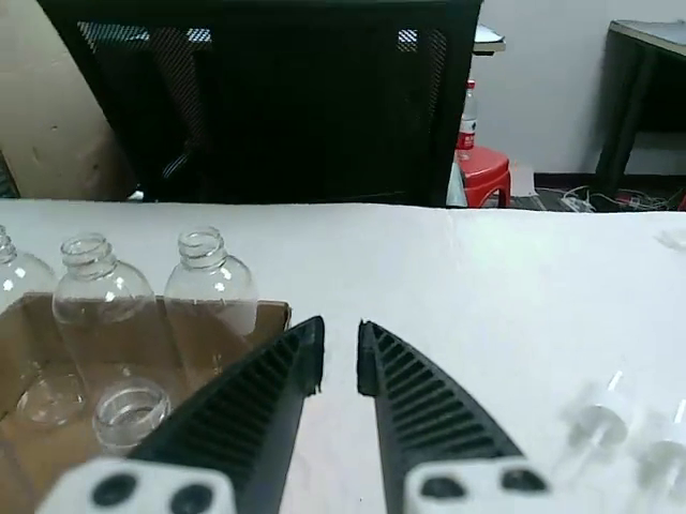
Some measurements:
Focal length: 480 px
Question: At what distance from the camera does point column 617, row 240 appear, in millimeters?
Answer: 439 millimeters

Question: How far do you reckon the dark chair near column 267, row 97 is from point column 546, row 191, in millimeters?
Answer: 2192 millimeters

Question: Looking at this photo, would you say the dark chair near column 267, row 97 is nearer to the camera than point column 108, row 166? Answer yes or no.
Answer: Yes

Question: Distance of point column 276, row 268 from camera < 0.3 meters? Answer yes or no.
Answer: No

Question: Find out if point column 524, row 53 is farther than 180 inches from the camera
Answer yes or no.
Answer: No

